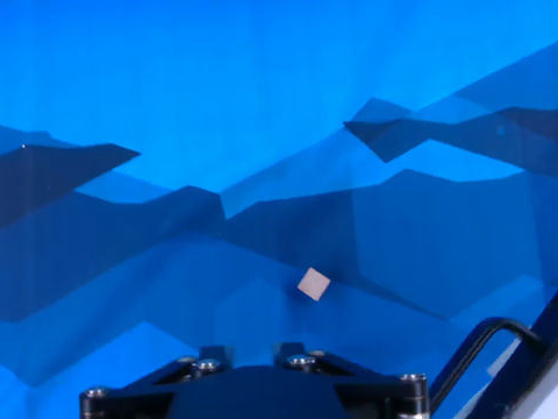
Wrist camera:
Point column 476, row 290 is at a depth of 44.6 centimetres.
Measured from the camera, point column 159, row 268 is 43.3 centimetres away.
Along the camera's viewing axis, point column 4, row 44 is 44.8 centimetres out.
Relative to the camera, point column 49, row 392 sits at a depth of 41.7 centimetres.
